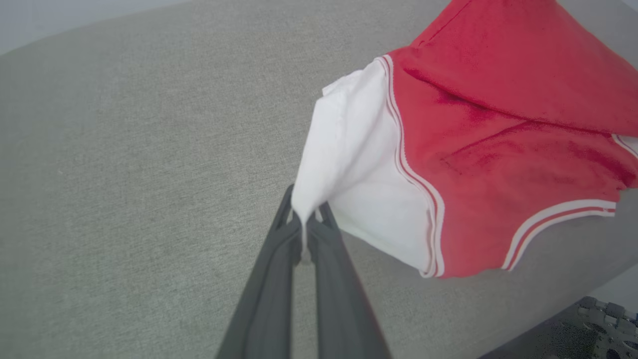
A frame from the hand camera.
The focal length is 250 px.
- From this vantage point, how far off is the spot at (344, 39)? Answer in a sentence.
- That's 0.289 m.
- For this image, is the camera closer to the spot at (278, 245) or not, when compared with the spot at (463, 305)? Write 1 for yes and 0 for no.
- 1
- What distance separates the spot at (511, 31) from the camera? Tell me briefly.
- Maybe 0.272 m.
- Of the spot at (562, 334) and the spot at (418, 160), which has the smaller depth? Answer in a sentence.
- The spot at (418, 160) sits closer.
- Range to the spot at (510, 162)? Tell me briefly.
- 0.224 m.
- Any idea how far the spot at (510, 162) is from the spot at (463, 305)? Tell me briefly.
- Approximately 0.135 m.
